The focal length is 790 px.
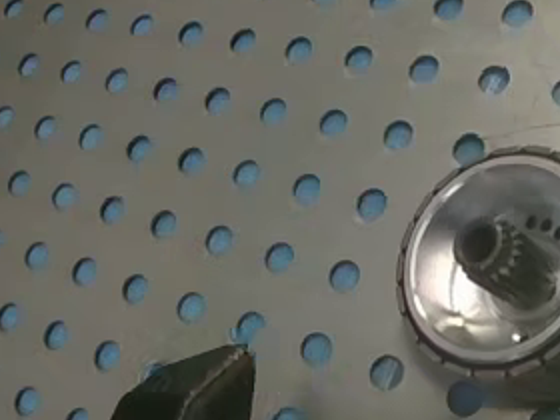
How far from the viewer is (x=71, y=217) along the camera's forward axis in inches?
7.29

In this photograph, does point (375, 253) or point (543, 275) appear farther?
point (375, 253)

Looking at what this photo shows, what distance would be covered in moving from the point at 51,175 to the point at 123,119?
2.2 cm

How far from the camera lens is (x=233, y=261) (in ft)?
0.524

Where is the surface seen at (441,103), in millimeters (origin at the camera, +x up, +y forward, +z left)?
(20, 153, -31)

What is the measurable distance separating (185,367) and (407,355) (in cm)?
5.2

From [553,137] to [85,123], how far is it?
110mm

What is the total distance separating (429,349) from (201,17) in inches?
4.24

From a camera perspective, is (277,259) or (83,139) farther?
(83,139)

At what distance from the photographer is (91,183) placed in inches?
7.34

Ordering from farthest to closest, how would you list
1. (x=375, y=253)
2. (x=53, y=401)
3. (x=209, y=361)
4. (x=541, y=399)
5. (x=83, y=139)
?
(x=83, y=139) → (x=53, y=401) → (x=375, y=253) → (x=541, y=399) → (x=209, y=361)

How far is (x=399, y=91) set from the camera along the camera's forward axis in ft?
0.519

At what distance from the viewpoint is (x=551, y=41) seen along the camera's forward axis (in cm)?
14.8

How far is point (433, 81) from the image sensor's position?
15.6 centimetres

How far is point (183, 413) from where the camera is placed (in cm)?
7.9

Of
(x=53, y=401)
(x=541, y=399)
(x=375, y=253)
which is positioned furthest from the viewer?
(x=53, y=401)

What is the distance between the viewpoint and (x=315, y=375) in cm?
14.1

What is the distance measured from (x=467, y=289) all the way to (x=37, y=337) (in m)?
0.103

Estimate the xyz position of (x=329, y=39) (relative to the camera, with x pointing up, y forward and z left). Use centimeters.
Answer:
(3.6, 17.1, -1.1)

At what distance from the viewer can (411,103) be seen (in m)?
0.156

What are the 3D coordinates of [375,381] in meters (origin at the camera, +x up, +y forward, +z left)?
(-0.030, 0.135, -0.017)
